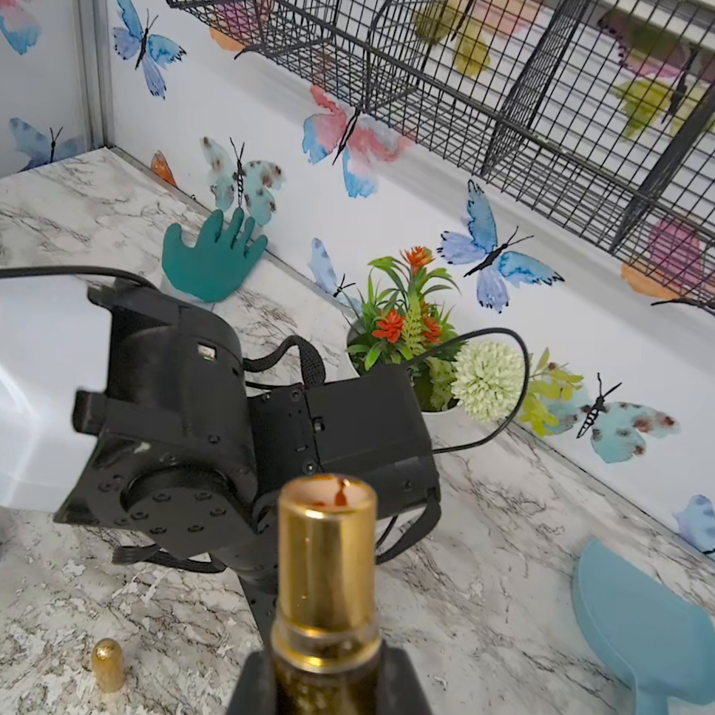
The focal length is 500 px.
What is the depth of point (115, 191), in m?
0.713
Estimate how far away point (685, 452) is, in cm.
54.7
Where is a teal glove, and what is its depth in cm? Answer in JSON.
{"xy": [208, 271], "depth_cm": 63.7}
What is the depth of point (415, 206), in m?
0.588
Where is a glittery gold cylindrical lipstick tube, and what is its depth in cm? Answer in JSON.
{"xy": [327, 493], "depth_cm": 7.4}
